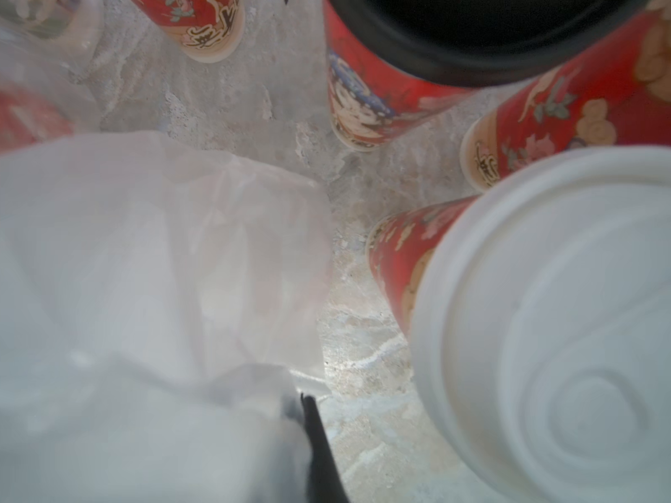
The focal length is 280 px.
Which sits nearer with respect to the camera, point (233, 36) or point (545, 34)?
point (545, 34)

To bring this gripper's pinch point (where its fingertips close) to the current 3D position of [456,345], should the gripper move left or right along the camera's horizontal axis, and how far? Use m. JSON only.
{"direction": "right", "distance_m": 0.039}

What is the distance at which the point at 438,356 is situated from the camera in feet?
0.247

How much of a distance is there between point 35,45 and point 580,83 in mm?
329

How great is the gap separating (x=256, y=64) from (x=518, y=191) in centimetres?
22.4

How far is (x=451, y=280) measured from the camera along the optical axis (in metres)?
0.074

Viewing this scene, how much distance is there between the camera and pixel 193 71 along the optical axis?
219 mm

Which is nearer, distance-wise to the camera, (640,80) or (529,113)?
(640,80)

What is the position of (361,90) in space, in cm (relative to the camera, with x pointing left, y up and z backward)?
(-0.9, 5.8, -11.0)

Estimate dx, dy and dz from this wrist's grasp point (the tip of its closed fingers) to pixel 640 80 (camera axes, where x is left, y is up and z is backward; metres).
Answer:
(-0.109, 0.103, -0.010)

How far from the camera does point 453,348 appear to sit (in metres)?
0.073

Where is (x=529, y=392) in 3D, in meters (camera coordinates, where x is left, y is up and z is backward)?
(-0.042, -0.029, -0.067)

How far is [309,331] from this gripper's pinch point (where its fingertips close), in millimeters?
152

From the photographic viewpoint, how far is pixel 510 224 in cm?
7.2

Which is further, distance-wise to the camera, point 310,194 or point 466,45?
point 310,194

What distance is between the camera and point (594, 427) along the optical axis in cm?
6.8

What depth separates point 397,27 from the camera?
0.214 feet

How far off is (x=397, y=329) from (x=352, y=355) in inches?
1.77

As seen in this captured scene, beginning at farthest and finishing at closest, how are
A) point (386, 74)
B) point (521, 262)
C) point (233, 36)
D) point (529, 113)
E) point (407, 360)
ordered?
point (407, 360) > point (233, 36) > point (529, 113) > point (386, 74) > point (521, 262)

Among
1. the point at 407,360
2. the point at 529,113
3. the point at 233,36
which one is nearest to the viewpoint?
the point at 529,113

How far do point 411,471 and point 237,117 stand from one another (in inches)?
13.22

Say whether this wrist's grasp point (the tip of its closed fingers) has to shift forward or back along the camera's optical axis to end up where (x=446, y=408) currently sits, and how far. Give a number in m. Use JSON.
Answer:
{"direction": "back", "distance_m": 0.018}

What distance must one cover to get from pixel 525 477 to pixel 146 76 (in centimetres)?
30.8

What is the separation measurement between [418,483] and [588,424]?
0.268 meters

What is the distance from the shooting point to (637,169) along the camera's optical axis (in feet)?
0.229

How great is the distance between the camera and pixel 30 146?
0.159 m

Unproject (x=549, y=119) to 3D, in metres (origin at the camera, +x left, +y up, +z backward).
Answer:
(-0.101, 0.059, -0.146)
